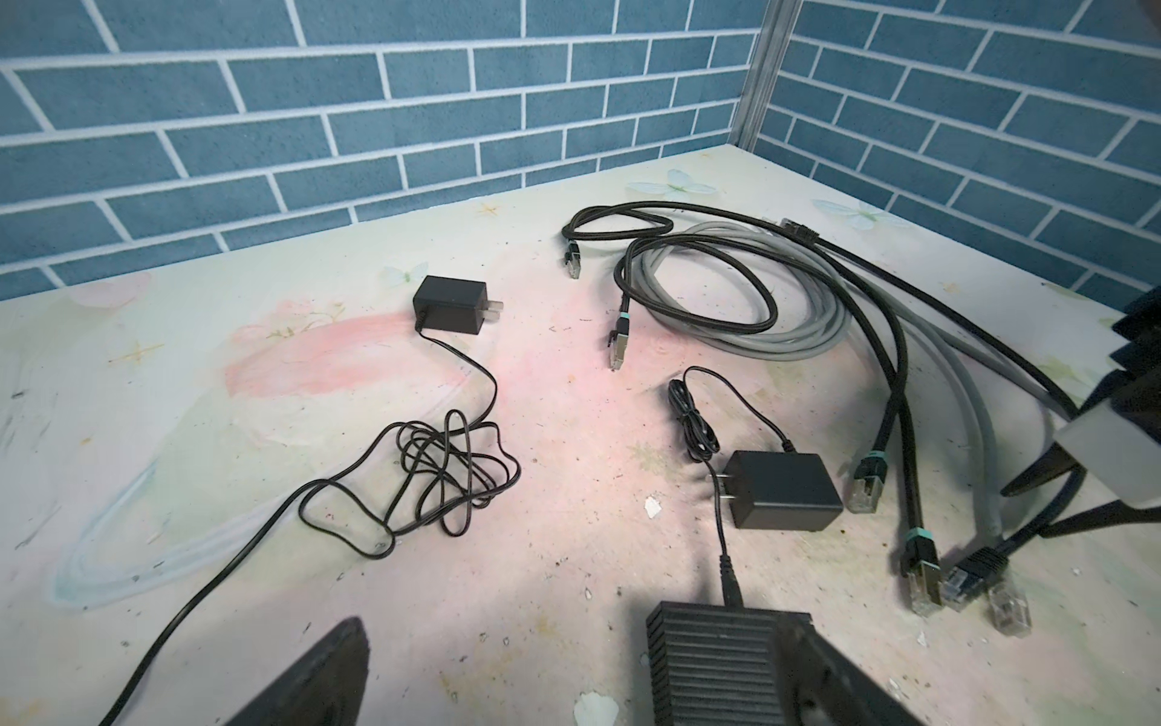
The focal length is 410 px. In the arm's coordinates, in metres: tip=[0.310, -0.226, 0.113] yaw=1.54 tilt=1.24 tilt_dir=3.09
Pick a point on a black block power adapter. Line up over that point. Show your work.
Black block power adapter: pixel (782, 481)
Where the gripper would land: (543, 718)
Offset right in the picture: about 0.125 m
Offset up in the picture: about 0.093 m
Picture right, in the arm's axes = (cos(yaw), sin(yaw)) = (cos(1.54), sin(1.54)) = (0.031, 1.000)
Picture up, in the arm's axes = (-sin(yaw), cos(yaw)) = (-1.000, 0.031)
Move = offset right * picture right + offset up * picture up = 0.125 * (0.031, 1.000) + 0.093 * (-1.000, 0.031) = (-0.089, 0.128) m
Goal = tip + move = (0.310, -0.226) + (-0.089, 0.128) = (0.221, -0.098) m
Length of the move = sqrt((-0.089)^2 + 0.128^2) = 0.156 m
Already lined up (within 0.02 m)? 0.156 >= 0.02, so no
